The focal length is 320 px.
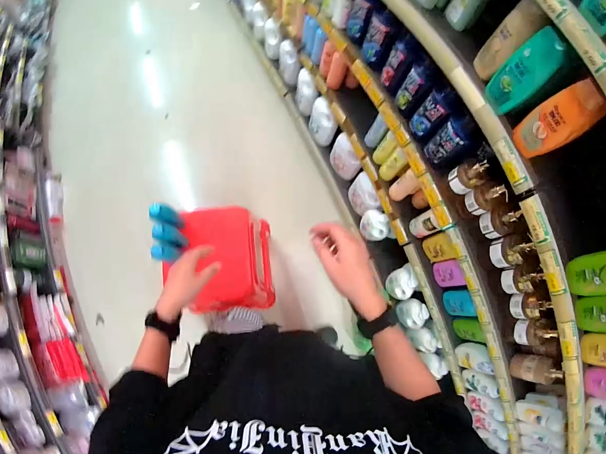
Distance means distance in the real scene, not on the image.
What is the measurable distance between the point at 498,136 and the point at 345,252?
0.375m

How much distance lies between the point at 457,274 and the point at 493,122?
0.544 meters

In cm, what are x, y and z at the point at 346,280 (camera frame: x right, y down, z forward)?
(5.8, 7.2, 41.9)

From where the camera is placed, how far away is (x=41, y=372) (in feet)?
2.912

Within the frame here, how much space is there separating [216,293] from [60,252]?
1.026 meters

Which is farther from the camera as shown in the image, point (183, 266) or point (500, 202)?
point (500, 202)

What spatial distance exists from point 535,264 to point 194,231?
0.961 metres

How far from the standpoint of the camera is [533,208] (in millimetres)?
463

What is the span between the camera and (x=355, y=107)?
1635mm

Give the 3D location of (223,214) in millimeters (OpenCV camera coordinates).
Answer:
(-242, -41, 940)

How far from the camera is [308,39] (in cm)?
107.5

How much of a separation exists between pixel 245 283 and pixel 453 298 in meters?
0.673

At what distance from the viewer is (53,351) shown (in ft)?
3.162

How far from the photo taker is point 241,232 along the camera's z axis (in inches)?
36.84

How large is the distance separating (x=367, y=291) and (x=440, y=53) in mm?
485

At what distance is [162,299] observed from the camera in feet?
1.397

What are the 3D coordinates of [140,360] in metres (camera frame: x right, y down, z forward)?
(-0.233, 0.192, 0.383)

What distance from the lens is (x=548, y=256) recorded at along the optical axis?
454 mm

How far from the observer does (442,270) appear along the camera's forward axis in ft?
3.093
